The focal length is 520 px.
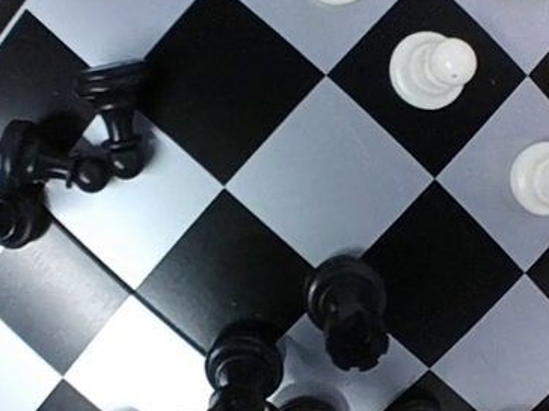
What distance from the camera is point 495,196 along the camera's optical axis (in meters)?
0.106

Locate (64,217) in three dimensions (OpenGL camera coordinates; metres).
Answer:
(-0.048, -0.003, -0.112)

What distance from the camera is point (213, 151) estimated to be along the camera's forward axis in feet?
0.353

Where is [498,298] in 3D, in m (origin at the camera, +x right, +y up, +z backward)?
(0.051, -0.021, -0.110)

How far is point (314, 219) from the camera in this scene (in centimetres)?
10.9

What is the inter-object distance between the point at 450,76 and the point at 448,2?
1.18 inches

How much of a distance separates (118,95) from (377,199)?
0.186ft

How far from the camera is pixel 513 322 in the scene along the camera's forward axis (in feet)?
0.363

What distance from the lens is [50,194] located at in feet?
0.364

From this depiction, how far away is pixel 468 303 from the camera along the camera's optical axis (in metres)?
0.110

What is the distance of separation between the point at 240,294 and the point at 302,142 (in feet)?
0.117

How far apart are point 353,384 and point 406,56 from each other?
7.4cm

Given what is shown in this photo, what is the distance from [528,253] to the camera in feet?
0.354

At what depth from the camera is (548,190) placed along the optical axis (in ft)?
0.319

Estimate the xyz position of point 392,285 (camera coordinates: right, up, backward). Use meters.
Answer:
(0.026, -0.017, -0.110)

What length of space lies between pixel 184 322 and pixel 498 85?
0.286 feet

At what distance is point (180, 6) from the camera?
103 millimetres

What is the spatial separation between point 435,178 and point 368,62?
28mm
